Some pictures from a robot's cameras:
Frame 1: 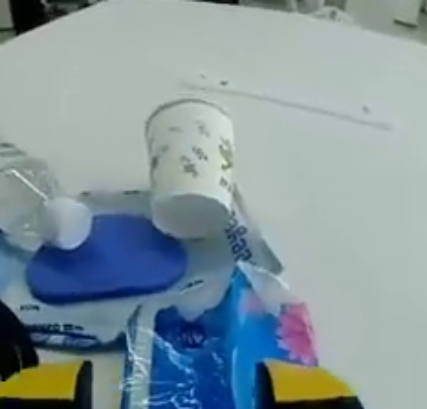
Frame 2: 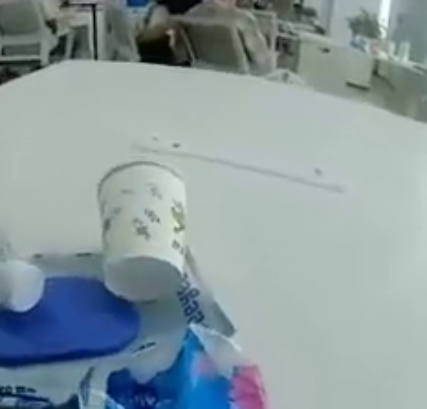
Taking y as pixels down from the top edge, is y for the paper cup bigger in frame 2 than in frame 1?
yes
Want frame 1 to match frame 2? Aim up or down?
up
